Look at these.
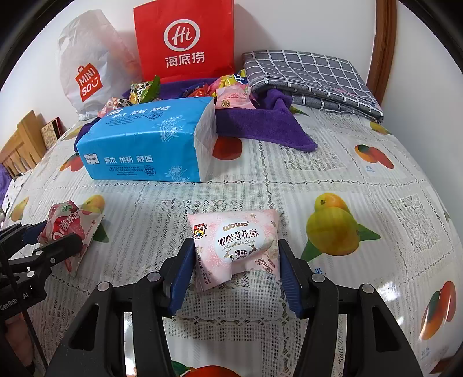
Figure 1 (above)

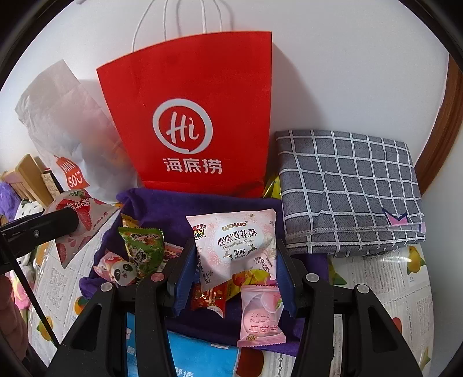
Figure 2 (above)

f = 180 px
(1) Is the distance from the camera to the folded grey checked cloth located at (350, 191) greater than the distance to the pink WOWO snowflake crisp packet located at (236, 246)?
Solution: Yes
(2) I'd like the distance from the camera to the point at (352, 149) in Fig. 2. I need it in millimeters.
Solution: 284 mm
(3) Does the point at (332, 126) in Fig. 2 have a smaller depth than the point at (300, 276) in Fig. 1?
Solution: No
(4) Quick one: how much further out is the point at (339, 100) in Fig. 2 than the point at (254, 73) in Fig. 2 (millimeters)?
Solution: 97 mm
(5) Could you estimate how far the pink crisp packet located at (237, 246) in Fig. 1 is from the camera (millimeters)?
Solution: 100 mm
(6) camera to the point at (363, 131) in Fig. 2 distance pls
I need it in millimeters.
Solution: 283 mm
